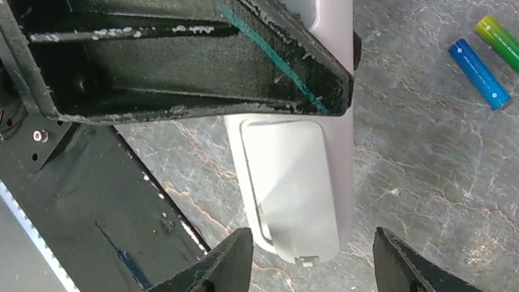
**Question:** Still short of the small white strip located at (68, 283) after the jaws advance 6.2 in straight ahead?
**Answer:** No

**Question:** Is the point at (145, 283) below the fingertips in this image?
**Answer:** Yes

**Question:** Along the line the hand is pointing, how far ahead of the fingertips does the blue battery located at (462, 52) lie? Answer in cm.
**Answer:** 10.9 cm

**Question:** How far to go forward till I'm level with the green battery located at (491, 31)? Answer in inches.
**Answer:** 4.4 in

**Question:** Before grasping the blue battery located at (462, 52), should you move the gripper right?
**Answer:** Yes

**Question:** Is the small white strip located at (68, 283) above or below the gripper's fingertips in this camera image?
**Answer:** Below

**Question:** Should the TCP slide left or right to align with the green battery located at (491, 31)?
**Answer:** Right

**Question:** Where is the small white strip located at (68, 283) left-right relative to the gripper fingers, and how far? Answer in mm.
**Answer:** Left by 203 mm

